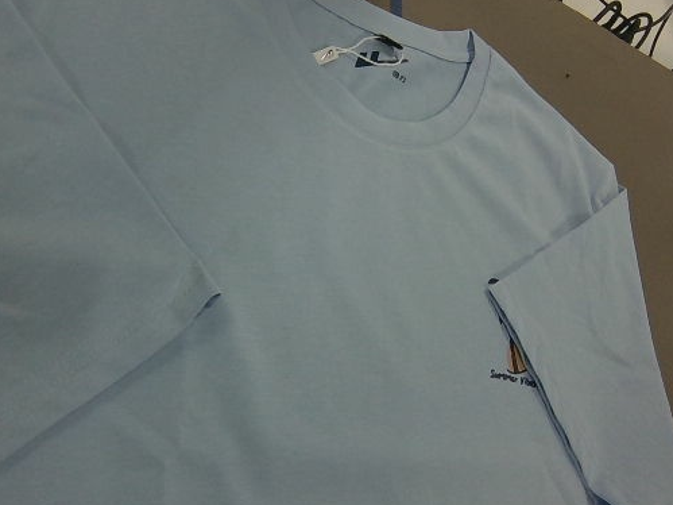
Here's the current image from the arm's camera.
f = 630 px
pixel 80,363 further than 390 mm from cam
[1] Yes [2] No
2
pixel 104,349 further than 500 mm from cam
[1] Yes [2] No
2
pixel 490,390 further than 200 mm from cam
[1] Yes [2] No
1
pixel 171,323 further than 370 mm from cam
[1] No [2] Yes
1
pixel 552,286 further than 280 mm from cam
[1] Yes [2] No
1
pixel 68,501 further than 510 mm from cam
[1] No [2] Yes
1
